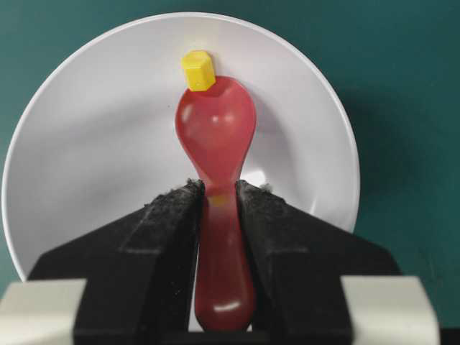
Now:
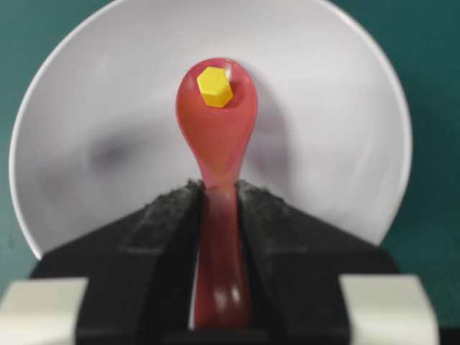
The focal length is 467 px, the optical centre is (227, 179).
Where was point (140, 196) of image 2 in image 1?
[129, 205]
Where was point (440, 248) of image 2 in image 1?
[403, 255]
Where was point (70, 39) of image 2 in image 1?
[62, 69]
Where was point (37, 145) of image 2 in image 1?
[33, 164]
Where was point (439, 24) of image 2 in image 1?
[412, 42]
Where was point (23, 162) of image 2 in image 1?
[21, 180]
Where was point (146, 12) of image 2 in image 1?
[131, 43]
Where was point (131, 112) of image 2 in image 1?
[121, 129]
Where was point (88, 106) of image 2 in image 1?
[80, 125]
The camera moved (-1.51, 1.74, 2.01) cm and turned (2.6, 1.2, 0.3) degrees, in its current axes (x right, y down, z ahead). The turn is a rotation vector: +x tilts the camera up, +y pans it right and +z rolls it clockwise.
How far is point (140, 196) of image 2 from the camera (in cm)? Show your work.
Same point in image 1: (129, 205)
Lens distortion: small
Without the rotation = (129, 205) rotated by (-2.6, -1.2, -0.3) degrees = (119, 227)
Disparity in y = 227 - 196 = 31 px
Pixels from centre = 227 - 179 = 48 px
Depth = (focal length * move down - pixels from centre * move ahead) / disparity = (467 * 1.74 - 48 * 2.01) / 31 = (812.58 - 96.48) / 31 = 716.1 / 31 = 23.1 cm
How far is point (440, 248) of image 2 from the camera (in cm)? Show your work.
Same point in image 1: (403, 255)
Lens distortion: small
Without the rotation = (403, 255) rotated by (-2.6, -1.2, -0.3) degrees = (394, 275)
Disparity in x = 394 - 440 = -46 px
Pixels from centre = 394 - 227 = 167 px
Depth = (focal length * move right - pixels from centre * move ahead) / disparity = (467 * (-1.51) - 167 * 2.01) / (-46) = (-705.17 - 335.67) / (-46) = -1040.84 / (-46) = 22.6 cm
